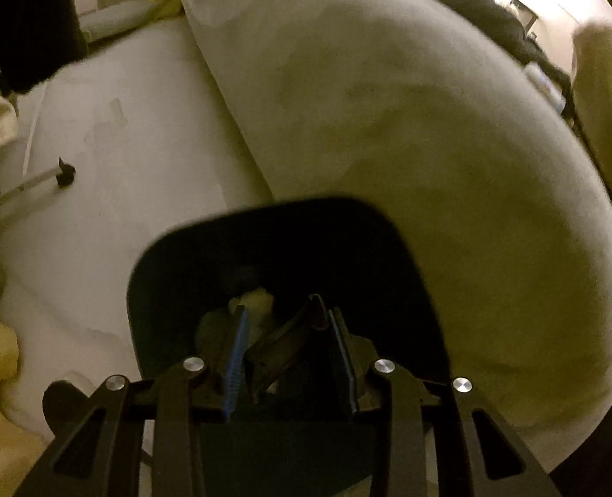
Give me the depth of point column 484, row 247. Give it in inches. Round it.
6 in
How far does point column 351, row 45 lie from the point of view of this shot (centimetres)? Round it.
20 cm
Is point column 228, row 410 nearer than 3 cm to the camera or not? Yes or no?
No
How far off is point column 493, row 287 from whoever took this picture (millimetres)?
156 mm
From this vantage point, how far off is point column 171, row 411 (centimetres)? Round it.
5 cm
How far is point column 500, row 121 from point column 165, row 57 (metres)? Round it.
0.91 m
